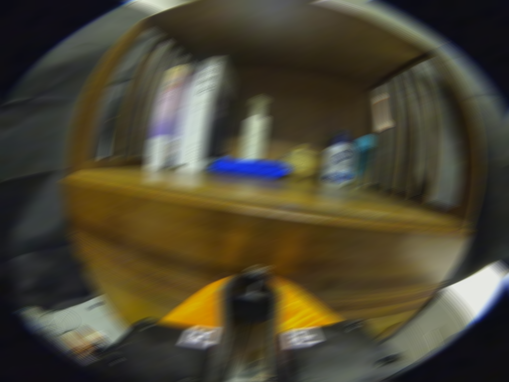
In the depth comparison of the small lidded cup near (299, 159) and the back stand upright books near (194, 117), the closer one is the back stand upright books.
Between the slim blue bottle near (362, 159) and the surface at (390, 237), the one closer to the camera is the surface at (390, 237).
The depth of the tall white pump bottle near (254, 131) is 37.2 cm.
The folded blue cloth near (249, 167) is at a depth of 32.6 cm.
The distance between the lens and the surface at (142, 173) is 20.9 cm.
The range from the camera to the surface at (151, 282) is 15.5 cm.
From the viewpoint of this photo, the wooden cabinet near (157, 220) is 14.3 cm away.
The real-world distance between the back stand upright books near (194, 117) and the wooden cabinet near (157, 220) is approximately 22.1 cm.
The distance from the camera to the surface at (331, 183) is 38.5 cm.
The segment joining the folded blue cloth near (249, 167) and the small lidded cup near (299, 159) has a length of 11.9 cm.
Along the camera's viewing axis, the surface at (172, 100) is 27.0 cm out.
